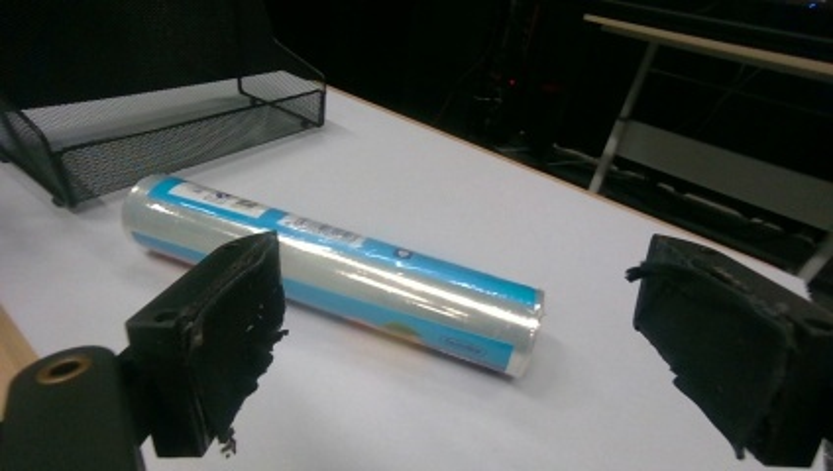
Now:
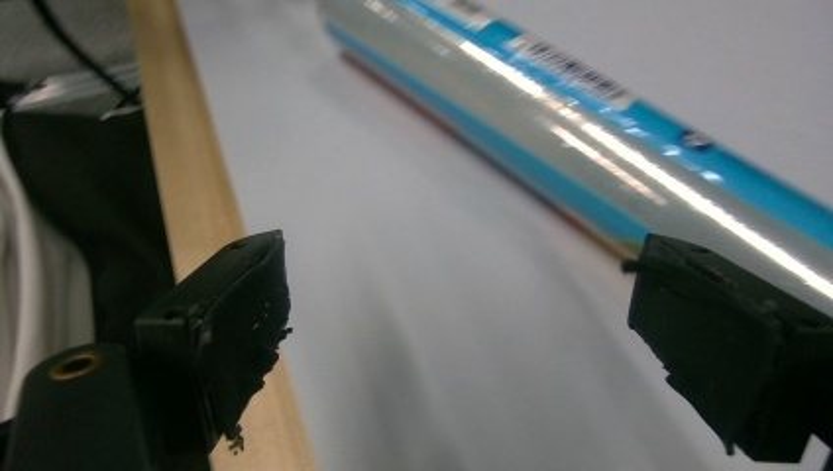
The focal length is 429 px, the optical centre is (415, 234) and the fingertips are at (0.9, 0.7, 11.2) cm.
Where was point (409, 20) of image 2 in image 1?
[206, 218]
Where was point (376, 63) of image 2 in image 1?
[183, 253]
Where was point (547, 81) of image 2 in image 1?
[311, 239]
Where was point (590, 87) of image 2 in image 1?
[338, 237]
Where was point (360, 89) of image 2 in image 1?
[172, 275]
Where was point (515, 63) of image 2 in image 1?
[287, 233]
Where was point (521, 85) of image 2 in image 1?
[294, 245]
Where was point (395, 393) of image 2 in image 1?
out of view
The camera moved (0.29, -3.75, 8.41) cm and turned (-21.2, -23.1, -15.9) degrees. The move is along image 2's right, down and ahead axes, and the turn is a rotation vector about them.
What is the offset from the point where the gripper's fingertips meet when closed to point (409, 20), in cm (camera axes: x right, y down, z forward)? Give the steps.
Match in image 1: (206, 218)
Lens distortion: small
Corrected for the turn = (206, 218) rotated by (21.2, 23.1, 15.9) degrees = (417, 24)
Shift in x = 417 - 409 = 8 px, too small to triangulate
Depth by eye ≈ 21.3 cm
Right of the camera = (x - centre x) · depth / focal length = (409 - 415) · 21.3 / 429 = -0.3 cm
Down from the camera = (y - centre y) · depth / focal length = (20 - 234) · 21.3 / 429 = -10.6 cm
Offset = (right, down, depth) - fingertips = (-0.3, -10.6, 21.3) - (0.9, 0.7, 11.2) = (-1.2, -11.3, 10.1) cm
Would the fingertips close on that exact spot? no
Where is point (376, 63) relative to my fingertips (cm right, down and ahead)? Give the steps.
Match in image 1: (183, 253)
Lens distortion: small, but there's too little parallax to triangulate reliably
Depth by eye ≈ 24.0 cm
Right of the camera = (x - centre x) · depth / focal length = (376 - 415) · 24.0 / 429 = -2.2 cm
Down from the camera = (y - centre y) · depth / focal length = (63 - 234) · 24.0 / 429 = -9.6 cm
Offset = (right, down, depth) - fingertips = (-2.2, -9.6, 24.0) - (0.9, 0.7, 11.2) = (-3.1, -10.3, 12.8) cm
Would the fingertips close on that exact spot? no
